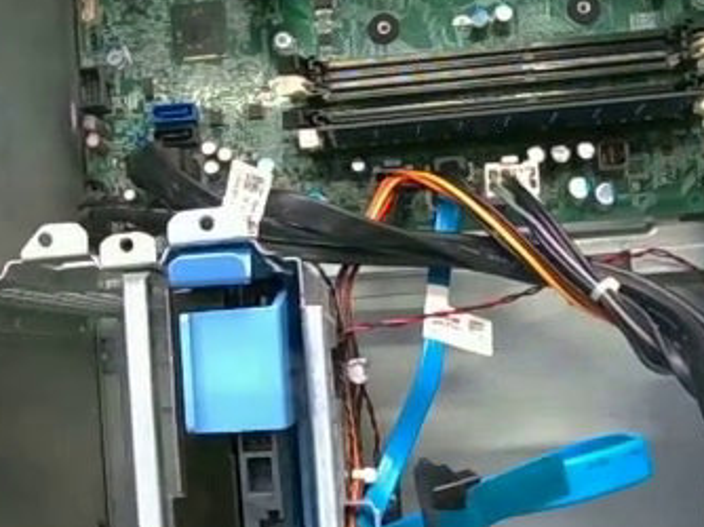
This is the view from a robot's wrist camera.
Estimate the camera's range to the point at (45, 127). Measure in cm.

29.1 cm.

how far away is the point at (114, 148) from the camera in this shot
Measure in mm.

328 mm.

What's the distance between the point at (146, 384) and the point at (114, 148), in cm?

17.1 cm.

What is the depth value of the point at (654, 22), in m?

0.324 m.

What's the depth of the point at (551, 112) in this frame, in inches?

11.7 in.

